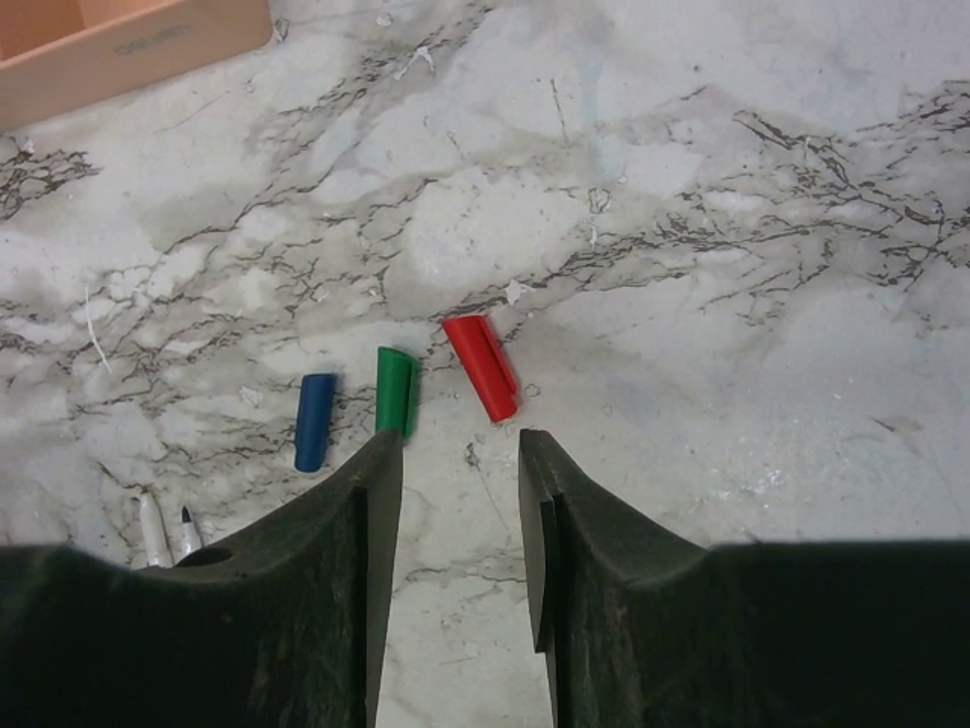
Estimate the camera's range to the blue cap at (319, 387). Close to 23.3 centimetres.
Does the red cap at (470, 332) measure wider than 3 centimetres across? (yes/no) No
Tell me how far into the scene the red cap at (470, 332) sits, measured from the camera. Close to 21.5 centimetres.
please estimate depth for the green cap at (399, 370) 22.5 centimetres or so.
